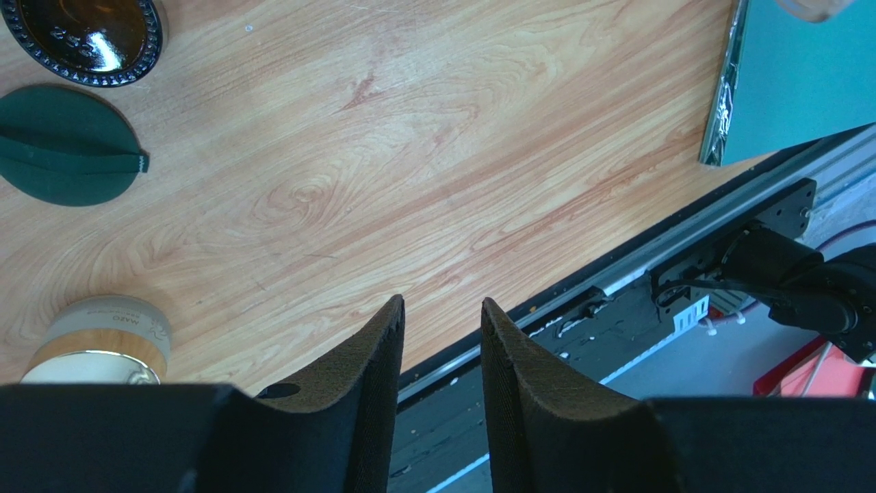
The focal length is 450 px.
* **the green disc seen at (68, 144) from gripper fingertips:** 18.1 cm
* **L/R offset from the fingertips to the wood-banded jar seen at (98, 344):** 16.0 cm to the left
* **the dark jar seen at (87, 35) L-R distance from jaws:** 12.9 cm to the left
* **end effector approach distance the dark jar seen at (87, 35):** 7.9 cm
* **fingertip advance needed to reach the wood-banded jar seen at (98, 344):** 1.5 cm
